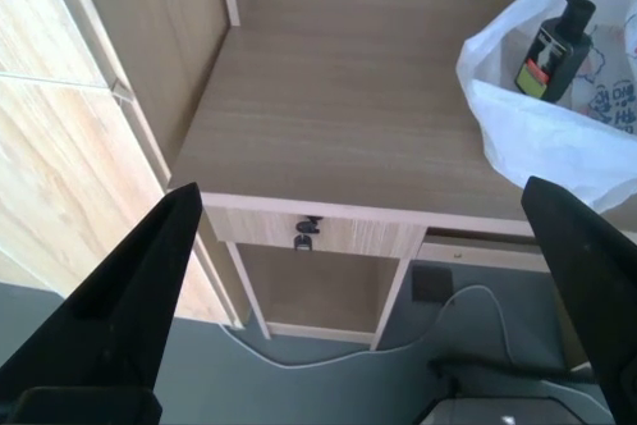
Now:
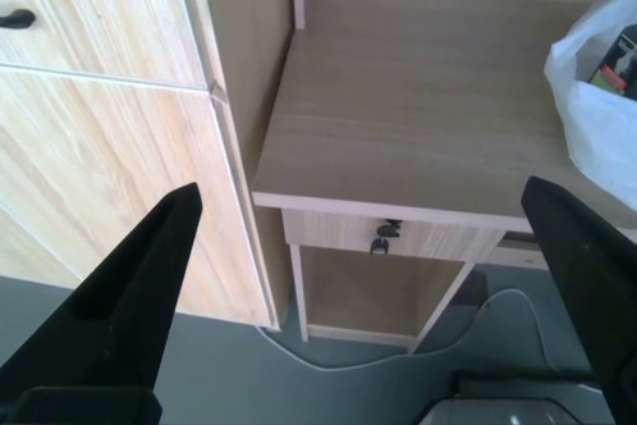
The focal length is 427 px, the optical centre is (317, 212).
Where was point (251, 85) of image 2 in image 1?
[169, 82]
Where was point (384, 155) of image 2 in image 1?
[302, 151]
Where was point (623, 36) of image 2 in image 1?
[542, 29]
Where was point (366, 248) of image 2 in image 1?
[291, 245]
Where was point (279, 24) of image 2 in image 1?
[211, 22]
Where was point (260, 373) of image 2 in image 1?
[221, 371]
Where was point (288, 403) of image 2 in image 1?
[247, 401]
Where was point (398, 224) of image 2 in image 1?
[317, 221]
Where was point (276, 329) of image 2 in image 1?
[239, 327]
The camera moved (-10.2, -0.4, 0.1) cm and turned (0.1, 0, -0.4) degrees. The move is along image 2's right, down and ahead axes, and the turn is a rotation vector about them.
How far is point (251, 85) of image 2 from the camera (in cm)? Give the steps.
Same point in image 1: (169, 82)
Lens distortion: small
Without the rotation = (169, 82) rotated by (-0.1, 0, 0.4) degrees = (170, 82)
Parallax in x = 170 - 251 = -81 px
Pixels from centre = 170 - 317 = -147 px
Depth = (focal length * move right - pixels from centre * move ahead) / parallax = (427 * (-10.2) - (-147) * 0.1) / (-81) = (-4355.4 - (-14.7)) / (-81) = -4340.7 / (-81) = 53.6 cm
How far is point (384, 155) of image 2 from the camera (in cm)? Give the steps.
Same point in image 1: (302, 151)
Lens distortion: small
Without the rotation = (302, 151) rotated by (-0.1, 0, 0.4) degrees = (302, 152)
Parallax in x = 302 - 384 = -82 px
Pixels from centre = 302 - 317 = -15 px
Depth = (focal length * move right - pixels from centre * move ahead) / parallax = (427 * (-10.2) - (-15) * 0.1) / (-82) = (-4355.4 - (-1.5)) / (-82) = -4353.9 / (-82) = 53.1 cm
